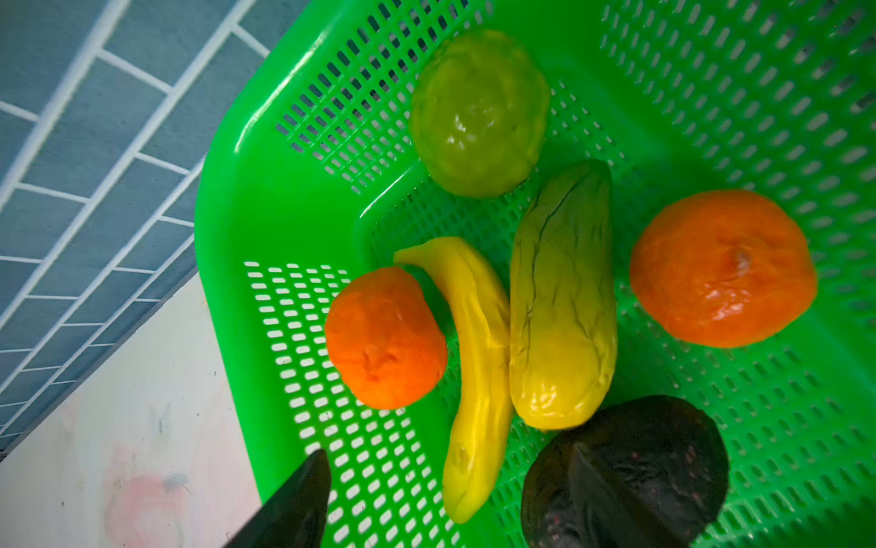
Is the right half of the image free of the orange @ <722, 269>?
no
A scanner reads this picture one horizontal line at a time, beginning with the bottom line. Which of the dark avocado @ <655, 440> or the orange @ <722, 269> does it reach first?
the dark avocado
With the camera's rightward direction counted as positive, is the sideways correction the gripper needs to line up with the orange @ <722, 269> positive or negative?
positive
